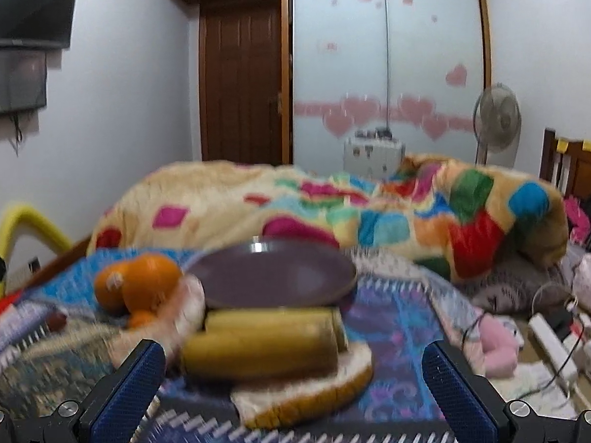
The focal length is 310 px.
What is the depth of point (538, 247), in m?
0.555
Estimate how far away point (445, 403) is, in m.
0.084
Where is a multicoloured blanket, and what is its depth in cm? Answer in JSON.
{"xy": [445, 214], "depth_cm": 66.0}
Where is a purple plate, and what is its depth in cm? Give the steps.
Location: (256, 274)
Opposite edges: (192, 274), (355, 271)
Apparent size = √((355 − 192)² + (274 − 271)²) = 163 px
Real size ≈ 18.8 cm
Depth = focal length × real size ÷ apparent size = 310 × 18.8 ÷ 163 = 35.8 cm
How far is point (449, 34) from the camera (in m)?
1.543
